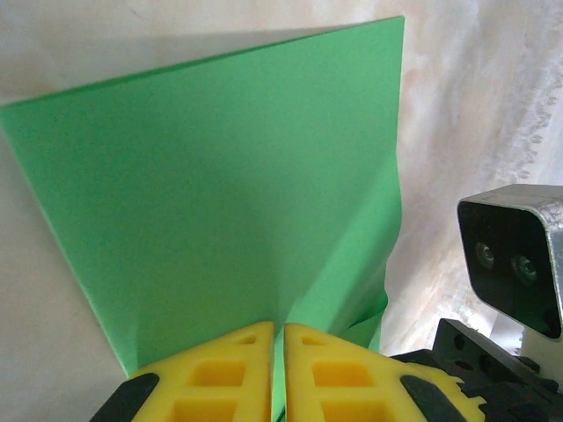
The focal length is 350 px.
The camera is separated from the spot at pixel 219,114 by 2.4 inches.
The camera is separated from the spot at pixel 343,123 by 3.5 inches.
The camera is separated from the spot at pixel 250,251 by 3.1 inches.
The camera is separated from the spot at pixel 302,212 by 3.5 inches.
